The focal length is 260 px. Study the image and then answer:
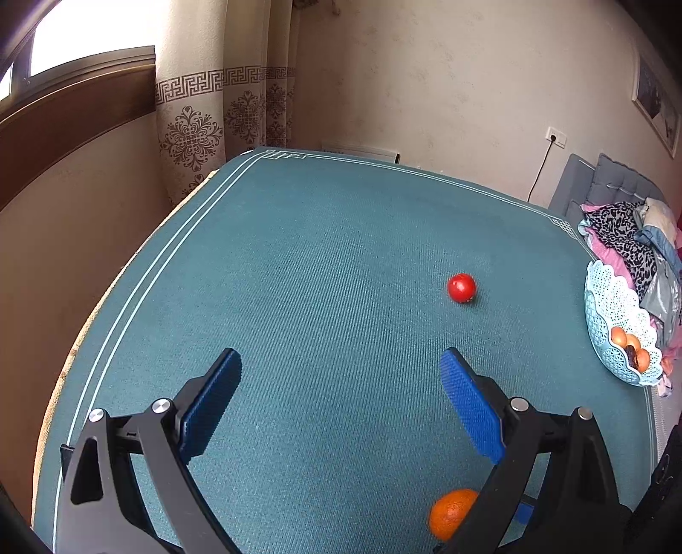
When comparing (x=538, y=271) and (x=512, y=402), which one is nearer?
(x=512, y=402)

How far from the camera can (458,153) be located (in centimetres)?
124.2

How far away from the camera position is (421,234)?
0.32 m

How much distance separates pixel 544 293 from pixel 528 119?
1.44m

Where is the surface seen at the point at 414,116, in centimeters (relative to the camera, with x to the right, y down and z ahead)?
(40.1, -85.9, 113.9)

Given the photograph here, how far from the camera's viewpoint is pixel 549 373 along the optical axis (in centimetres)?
19.5

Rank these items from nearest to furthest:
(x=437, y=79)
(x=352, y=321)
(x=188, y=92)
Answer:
(x=352, y=321) < (x=188, y=92) < (x=437, y=79)

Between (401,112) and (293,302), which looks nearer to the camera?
(293,302)

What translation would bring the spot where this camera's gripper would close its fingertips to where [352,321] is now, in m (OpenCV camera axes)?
(0.012, 0.000, 0.089)

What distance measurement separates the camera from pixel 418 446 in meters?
0.15

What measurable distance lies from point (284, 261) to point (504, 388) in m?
0.24

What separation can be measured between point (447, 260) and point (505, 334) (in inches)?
4.38

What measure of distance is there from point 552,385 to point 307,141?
1.47 metres

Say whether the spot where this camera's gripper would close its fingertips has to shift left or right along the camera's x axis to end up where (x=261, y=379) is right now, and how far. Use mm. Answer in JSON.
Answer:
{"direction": "left", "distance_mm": 55}

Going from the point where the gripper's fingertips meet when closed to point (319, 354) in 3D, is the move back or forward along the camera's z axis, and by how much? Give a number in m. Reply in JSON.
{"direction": "forward", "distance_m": 0.065}

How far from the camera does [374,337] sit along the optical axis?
21.0cm

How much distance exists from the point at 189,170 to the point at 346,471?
0.60 m

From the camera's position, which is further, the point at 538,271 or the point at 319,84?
the point at 319,84

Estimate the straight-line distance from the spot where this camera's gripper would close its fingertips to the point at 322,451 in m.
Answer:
0.08

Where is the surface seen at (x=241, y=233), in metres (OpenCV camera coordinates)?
(-0.108, -0.052, 0.276)

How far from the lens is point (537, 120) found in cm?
97.5

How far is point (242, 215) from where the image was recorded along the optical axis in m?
0.30

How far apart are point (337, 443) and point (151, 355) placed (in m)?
0.16

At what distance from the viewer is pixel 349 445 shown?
0.15m

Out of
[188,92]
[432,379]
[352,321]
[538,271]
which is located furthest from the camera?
[188,92]

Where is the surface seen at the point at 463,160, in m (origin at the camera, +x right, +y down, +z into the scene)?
(0.721, -0.683, 1.269)

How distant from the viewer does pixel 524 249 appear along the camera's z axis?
34.1 cm
